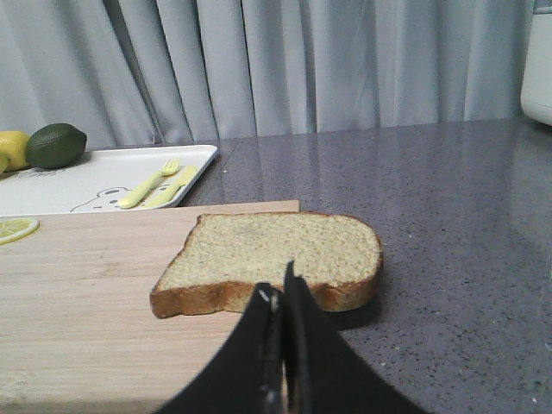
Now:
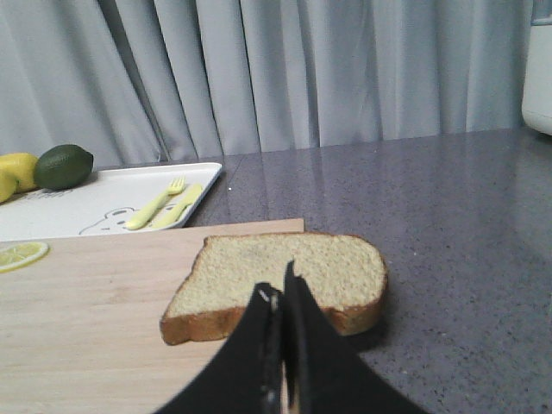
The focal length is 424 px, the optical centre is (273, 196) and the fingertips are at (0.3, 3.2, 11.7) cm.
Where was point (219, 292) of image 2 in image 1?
[211, 267]
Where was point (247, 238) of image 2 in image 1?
[241, 217]
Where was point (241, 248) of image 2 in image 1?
[235, 226]
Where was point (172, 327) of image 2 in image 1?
[162, 300]
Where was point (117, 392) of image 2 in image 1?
[104, 363]
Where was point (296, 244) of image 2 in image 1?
[291, 223]
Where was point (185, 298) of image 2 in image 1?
[177, 273]
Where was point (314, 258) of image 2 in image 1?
[309, 236]
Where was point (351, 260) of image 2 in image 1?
[346, 239]
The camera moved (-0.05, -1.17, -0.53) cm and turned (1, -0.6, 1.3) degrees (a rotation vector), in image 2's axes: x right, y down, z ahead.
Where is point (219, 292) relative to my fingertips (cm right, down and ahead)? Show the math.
In image 1: (211, 267)
Lens distortion: small
Without the rotation = (211, 267) rotated by (-1, 0.6, -1.3) degrees = (217, 276)
Disparity in y = 276 - 292 = -16 px
Pixels from centre = 276 - 196 = 80 px
Depth = (focal length * move down - pixels from centre * move ahead) / disparity = (424 * (-1.17) - 80 * (-0.53)) / (-16) = (-496.08 - (-42.4)) / (-16) = -453.68 / (-16) = 28.4 cm
Right of the camera = (x - centre x) * depth / focal length = (219 - 273) * 28.4 / 424 = -3.6 cm
Down from the camera = (y - centre y) * depth / focal length = (292 - 196) * 28.4 / 424 = 6.4 cm
Offset = (right, down, depth) - fingertips = (-3.6, 6.4, 28.4) - (0.3, 3.2, 11.7) = (-3.9, 3.2, 16.7) cm
Between the fingers? no
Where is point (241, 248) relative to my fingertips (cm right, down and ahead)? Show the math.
In image 1: (235, 226)
Lens distortion: small
Without the rotation = (235, 226) rotated by (-1, 0.6, -1.3) degrees = (240, 234)
Disparity in y = 234 - 248 = -14 px
Pixels from centre = 234 - 196 = 38 px
Depth = (focal length * move down - pixels from centre * move ahead) / disparity = (424 * (-1.17) - 38 * (-0.53)) / (-14) = (-496.08 - (-20.14)) / (-14) = -475.94 / (-14) = 34.0 cm
Right of the camera = (x - centre x) * depth / focal length = (241 - 273) * 34.0 / 424 = -2.6 cm
Down from the camera = (y - centre y) * depth / focal length = (248 - 196) * 34.0 / 424 = 4.2 cm
Offset = (right, down, depth) - fingertips = (-2.6, 4.2, 34.0) - (0.3, 3.2, 11.7) = (-2.9, 1.0, 22.3) cm
Between the fingers? no
